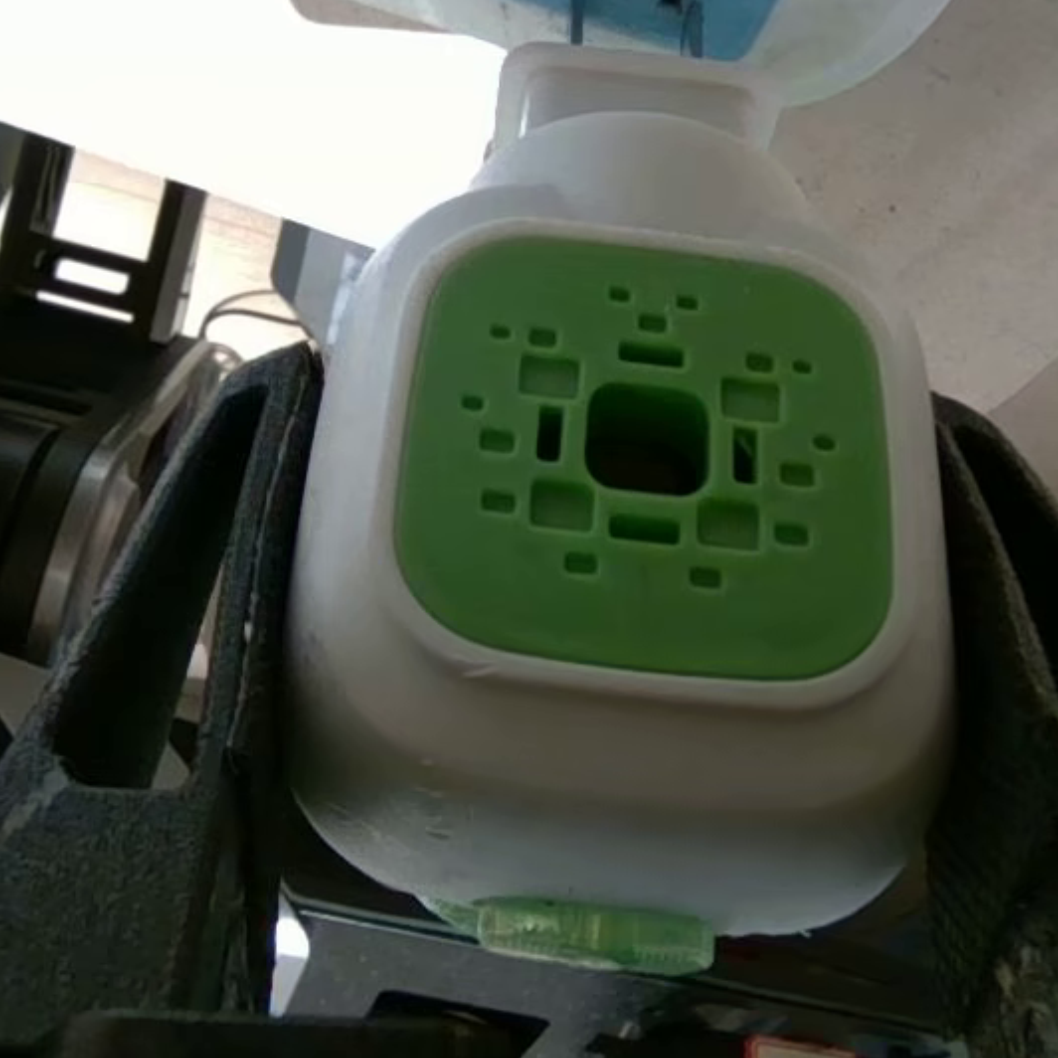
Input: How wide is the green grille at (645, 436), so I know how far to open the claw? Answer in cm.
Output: Close to 3.8 cm.
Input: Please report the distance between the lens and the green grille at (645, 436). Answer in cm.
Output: I'd say 10.7 cm.
